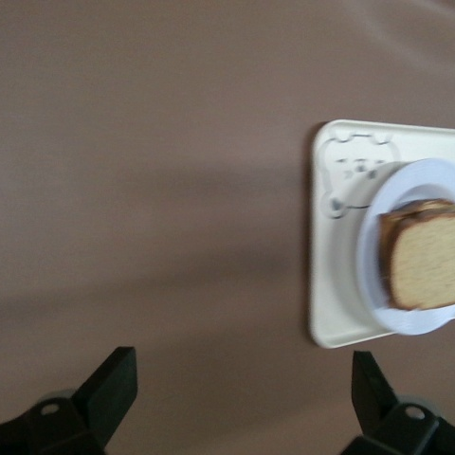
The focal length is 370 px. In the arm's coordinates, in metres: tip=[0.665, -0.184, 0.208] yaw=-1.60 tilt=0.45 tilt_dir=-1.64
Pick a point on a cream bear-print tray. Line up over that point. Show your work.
Cream bear-print tray: pixel (356, 156)
Going straight down, the gripper lands at: (161, 277)
Gap right in the image ≈ 0.231 m
Gap up in the image ≈ 0.120 m
Image right, in the arm's axes = (cos(yaw), sin(yaw)) = (cos(-1.60), sin(-1.60)) = (-0.029, -1.000)
Image up, in the arm's axes = (-sin(yaw), cos(yaw)) = (1.000, -0.029)
Move = gap right × image right + gap up × image up = 0.231 × (-0.029, -1.000) + 0.120 × (1.000, -0.029) = (0.113, -0.234) m
Goal = tip + move = (0.665, -0.184) + (0.113, -0.234) = (0.778, -0.418) m
Length of the move = √(0.113² + (-0.234)²) = 0.260 m
Lined up before the move (within 0.02 m)? 0.260 ≥ 0.02, so no
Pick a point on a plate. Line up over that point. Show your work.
Plate: pixel (432, 177)
Going straight down, the gripper lands at: (161, 277)
Gap right in the image ≈ 0.328 m
Gap up in the image ≈ 0.094 m
Image right, in the arm's axes = (cos(yaw), sin(yaw)) = (cos(-1.60), sin(-1.60)) = (-0.029, -1.000)
Image up, in the arm's axes = (-sin(yaw), cos(yaw)) = (1.000, -0.029)
Move = gap right × image right + gap up × image up = 0.328 × (-0.029, -1.000) + 0.094 × (1.000, -0.029) = (0.084, -0.331) m
Goal = tip + move = (0.665, -0.184) + (0.084, -0.331) = (0.749, -0.515) m
Length of the move = √(0.084² + (-0.331)²) = 0.341 m
Lined up before the move (within 0.02 m)? 0.341 ≥ 0.02, so no
